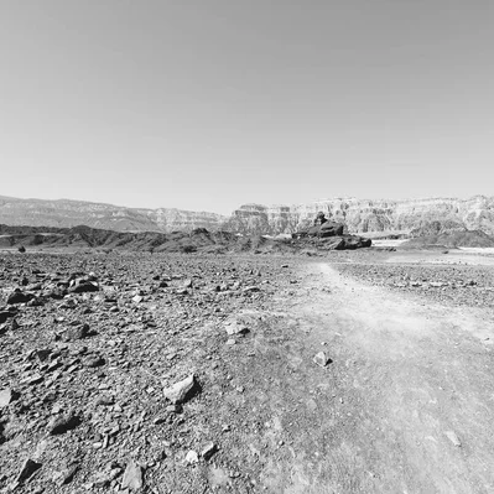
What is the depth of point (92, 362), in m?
5.008
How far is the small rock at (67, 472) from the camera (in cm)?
317.0
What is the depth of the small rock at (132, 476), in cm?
321.9
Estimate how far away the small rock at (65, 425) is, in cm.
371.1
